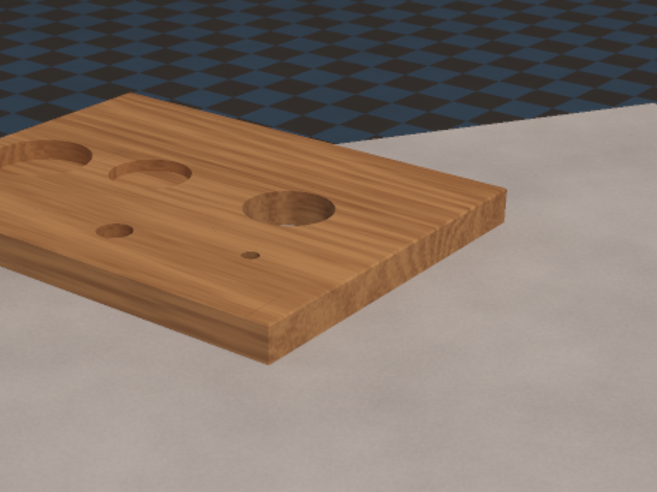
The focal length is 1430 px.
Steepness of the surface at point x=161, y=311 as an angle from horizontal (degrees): 90
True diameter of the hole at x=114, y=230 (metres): 0.009
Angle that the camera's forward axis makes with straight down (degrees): 67
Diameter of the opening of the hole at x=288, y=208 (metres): 0.024
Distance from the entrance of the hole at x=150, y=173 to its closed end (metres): 0.003
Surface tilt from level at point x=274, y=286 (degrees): 0
